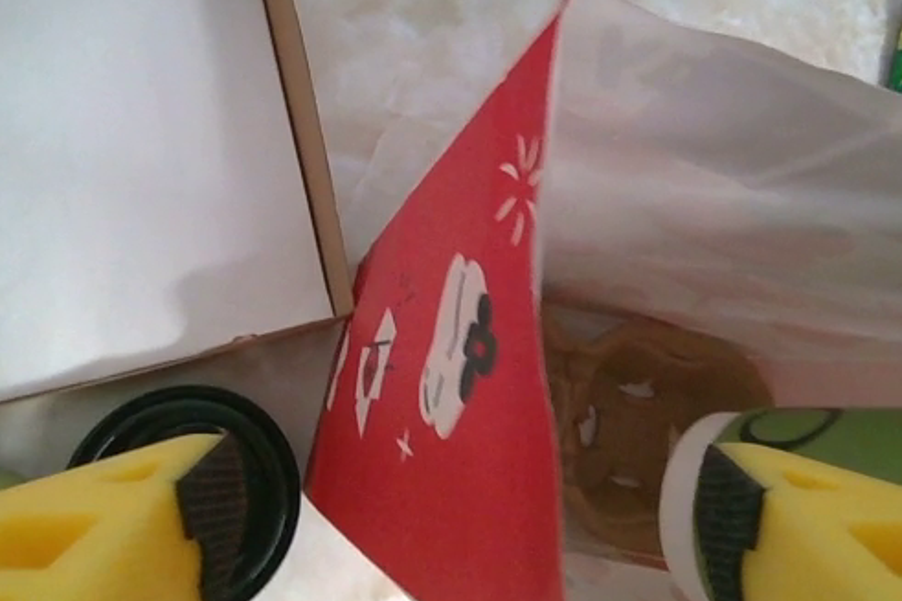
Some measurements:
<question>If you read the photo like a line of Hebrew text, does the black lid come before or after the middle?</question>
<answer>After</answer>
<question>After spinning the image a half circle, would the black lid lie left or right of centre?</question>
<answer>Right</answer>
